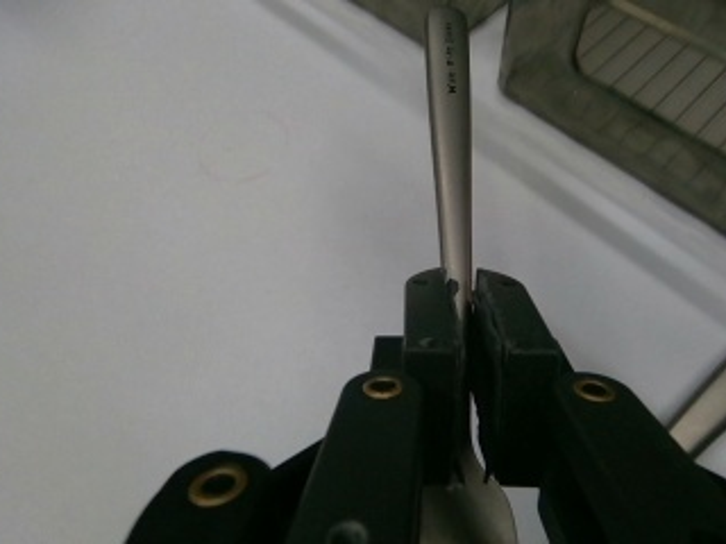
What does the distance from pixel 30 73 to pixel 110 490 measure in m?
0.21

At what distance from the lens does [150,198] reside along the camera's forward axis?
0.694ft

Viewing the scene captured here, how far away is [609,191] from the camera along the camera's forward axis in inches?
7.19

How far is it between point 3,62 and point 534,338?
302 millimetres

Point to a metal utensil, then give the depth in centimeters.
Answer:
(450,137), 11.0 centimeters

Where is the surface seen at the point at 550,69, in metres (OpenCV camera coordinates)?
(0.071, -0.077, 0.180)

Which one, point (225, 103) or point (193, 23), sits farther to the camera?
point (193, 23)

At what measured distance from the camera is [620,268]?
6.61 inches

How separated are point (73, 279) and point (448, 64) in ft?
0.54

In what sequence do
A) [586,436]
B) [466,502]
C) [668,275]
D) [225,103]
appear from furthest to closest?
[225,103] > [668,275] > [466,502] > [586,436]

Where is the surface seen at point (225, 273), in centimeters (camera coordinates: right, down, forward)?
(-5.1, 0.0, 19.1)

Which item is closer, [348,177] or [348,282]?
[348,282]

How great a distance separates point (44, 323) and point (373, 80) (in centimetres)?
16.5

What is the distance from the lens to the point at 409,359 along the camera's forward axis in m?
0.07

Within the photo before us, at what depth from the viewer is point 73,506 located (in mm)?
160

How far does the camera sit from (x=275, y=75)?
23.5 centimetres

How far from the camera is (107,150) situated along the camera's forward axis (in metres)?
0.23

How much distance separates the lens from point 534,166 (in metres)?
0.19
